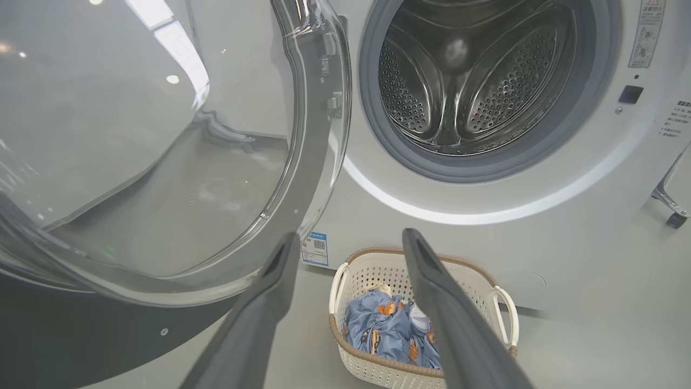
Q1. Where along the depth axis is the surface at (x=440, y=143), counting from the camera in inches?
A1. 17.6 inches

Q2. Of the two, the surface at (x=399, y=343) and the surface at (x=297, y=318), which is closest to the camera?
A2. the surface at (x=399, y=343)

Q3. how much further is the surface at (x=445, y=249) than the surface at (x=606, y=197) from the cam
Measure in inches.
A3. 5.0 inches

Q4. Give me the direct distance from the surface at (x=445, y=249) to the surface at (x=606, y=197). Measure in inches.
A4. 10.2 inches

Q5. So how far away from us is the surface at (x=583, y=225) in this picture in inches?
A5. 16.7 inches

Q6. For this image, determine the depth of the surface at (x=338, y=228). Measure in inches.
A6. 22.0 inches

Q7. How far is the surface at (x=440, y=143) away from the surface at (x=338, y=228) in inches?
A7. 10.1 inches

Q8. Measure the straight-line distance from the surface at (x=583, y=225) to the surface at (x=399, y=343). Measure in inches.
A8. 14.3 inches

